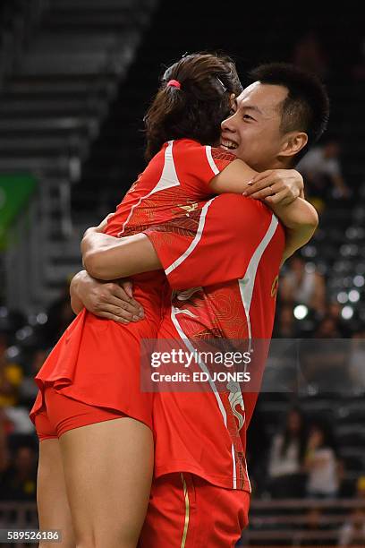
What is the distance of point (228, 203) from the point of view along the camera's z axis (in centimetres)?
440

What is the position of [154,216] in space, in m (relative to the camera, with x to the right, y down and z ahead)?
(-0.08, -0.16, 4.51)

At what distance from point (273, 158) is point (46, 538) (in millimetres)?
1256

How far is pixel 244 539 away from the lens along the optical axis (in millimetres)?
9367

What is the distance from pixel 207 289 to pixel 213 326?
4.2 inches

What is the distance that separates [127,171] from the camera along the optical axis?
57.0 ft

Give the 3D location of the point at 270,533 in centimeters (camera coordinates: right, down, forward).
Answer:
(50, 147, 924)

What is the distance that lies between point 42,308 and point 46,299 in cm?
24

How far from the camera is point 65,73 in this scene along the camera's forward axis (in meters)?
20.2

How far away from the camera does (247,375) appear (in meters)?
4.62

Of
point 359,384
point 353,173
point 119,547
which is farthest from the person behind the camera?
point 353,173

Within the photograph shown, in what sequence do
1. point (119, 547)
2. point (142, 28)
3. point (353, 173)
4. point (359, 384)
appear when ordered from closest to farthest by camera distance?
point (119, 547) → point (359, 384) → point (353, 173) → point (142, 28)

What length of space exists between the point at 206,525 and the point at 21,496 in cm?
512

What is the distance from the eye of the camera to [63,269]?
1549cm

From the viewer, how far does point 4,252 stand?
13.7 meters

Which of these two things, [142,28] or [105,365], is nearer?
[105,365]

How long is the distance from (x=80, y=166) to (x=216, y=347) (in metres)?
13.6

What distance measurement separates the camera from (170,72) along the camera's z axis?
4686 millimetres

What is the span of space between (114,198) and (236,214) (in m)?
12.3

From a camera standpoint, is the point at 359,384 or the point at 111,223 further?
the point at 359,384

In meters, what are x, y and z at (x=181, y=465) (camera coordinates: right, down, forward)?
(0.00, 0.50, 4.27)

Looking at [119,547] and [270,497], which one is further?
[270,497]

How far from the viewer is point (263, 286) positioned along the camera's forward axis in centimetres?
458
